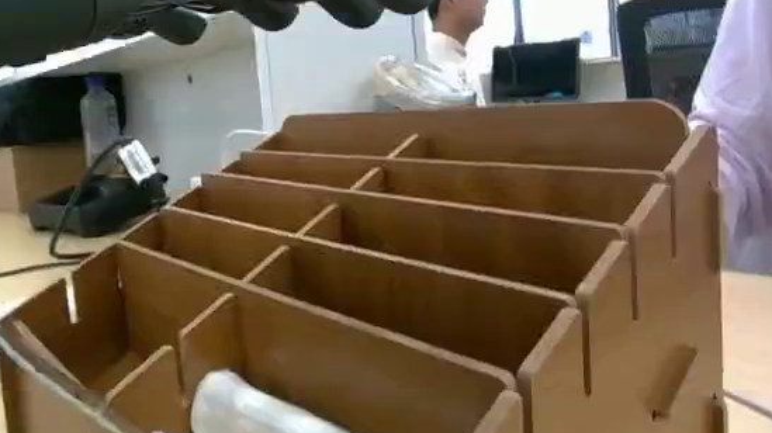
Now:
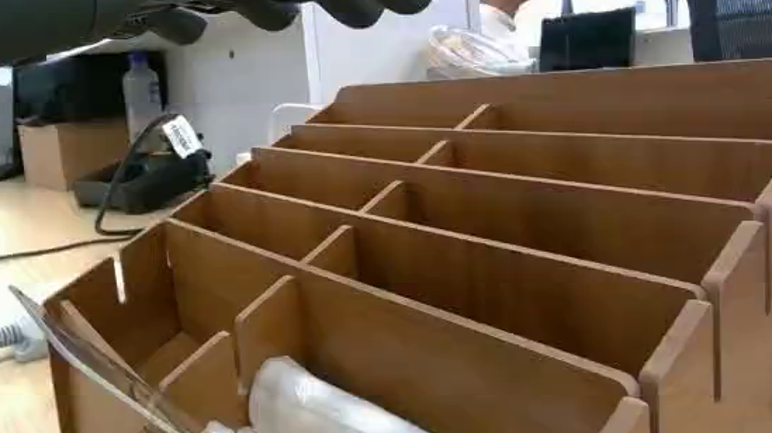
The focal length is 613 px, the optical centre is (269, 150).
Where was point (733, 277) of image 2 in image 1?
[601, 289]
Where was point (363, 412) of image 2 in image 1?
[293, 417]
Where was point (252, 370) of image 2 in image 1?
[194, 383]
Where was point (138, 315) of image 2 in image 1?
[88, 334]
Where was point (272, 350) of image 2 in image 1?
[213, 364]
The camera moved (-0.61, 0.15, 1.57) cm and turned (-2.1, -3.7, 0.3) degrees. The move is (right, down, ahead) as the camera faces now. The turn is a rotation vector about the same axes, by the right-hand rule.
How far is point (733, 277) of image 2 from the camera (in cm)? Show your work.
Same point in image 1: (601, 289)
Lens distortion: small
Corrected for the turn = (601, 289) rotated by (2.1, 3.7, -0.3) degrees = (652, 269)
Parallax in x = 652 - 733 = -81 px
Pixels from centre = 652 - 269 = 383 px
Depth = (focal length · move right - pixels from centre · move ahead) / parallax = (613 · (-0.61) - 383 · 1.57) / (-81) = (-373.93 - 601.31) / (-81) = -975.24 / (-81) = 12.0 cm
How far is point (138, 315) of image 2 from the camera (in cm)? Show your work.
Same point in image 1: (88, 334)
Lens distortion: small
Corrected for the turn = (88, 334) rotated by (2.1, 3.7, -0.3) degrees = (133, 308)
Parallax in y = 308 - 315 = -7 px, too small to triangulate
Estimated depth ≈ 24.4 cm
